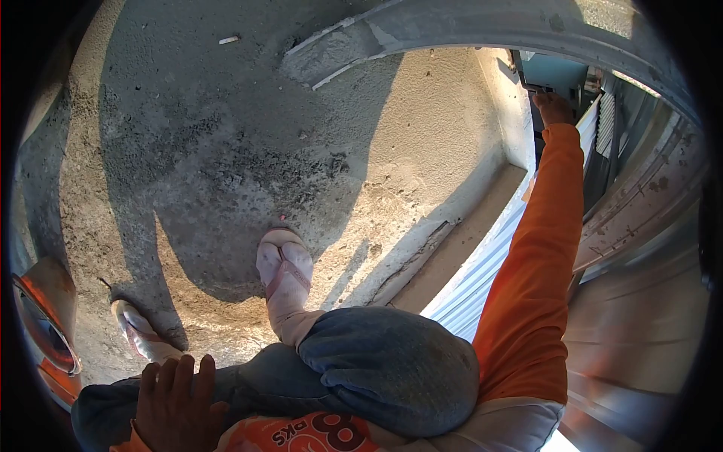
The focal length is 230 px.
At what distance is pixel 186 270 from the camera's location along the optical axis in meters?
0.326

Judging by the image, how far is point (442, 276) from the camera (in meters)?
0.594

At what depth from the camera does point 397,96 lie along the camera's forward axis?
37.0cm

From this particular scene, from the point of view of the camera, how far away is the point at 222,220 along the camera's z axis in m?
0.331

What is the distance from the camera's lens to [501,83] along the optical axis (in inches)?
15.92

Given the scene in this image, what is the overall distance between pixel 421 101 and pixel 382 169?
16.4 centimetres

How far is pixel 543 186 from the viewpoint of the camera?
0.827 feet

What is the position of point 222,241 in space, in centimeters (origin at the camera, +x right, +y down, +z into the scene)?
(-24.6, 1.5, 34.5)

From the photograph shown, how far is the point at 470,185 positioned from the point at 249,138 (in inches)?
21.83

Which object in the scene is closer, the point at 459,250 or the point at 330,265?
the point at 330,265

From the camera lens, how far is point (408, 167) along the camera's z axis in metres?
0.467

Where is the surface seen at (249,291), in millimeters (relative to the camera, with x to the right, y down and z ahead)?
(-235, 121, 420)

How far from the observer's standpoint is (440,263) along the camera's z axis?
0.618 m

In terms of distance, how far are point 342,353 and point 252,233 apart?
267 millimetres

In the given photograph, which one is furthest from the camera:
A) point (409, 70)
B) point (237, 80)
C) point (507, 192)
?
point (507, 192)

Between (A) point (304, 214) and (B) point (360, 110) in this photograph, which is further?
(A) point (304, 214)

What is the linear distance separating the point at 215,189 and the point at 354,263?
0.339 m

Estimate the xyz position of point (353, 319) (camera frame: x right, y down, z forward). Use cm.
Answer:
(-1.3, 10.1, 25.7)

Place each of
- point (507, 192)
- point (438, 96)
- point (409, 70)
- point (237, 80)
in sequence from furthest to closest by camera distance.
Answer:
point (507, 192), point (438, 96), point (409, 70), point (237, 80)

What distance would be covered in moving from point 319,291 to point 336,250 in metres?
0.109

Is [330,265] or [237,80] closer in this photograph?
[237,80]

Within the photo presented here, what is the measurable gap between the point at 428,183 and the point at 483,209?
8.97 inches

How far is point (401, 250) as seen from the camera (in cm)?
59.3
